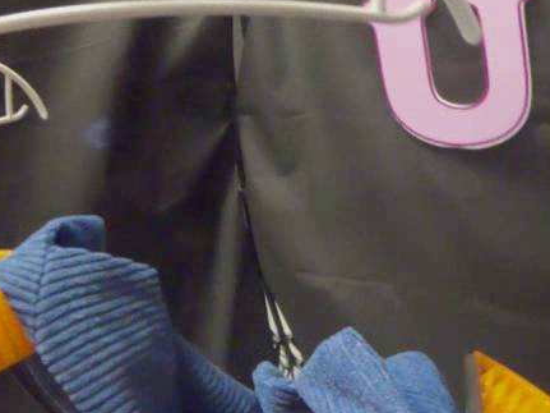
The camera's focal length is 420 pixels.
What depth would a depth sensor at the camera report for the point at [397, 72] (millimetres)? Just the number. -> 577
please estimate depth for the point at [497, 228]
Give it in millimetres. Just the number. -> 518
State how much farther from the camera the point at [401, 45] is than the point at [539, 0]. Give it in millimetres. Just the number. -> 191
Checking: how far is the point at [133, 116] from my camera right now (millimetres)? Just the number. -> 689
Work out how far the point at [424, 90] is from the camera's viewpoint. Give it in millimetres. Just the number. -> 549
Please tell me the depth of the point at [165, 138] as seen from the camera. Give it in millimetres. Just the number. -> 738
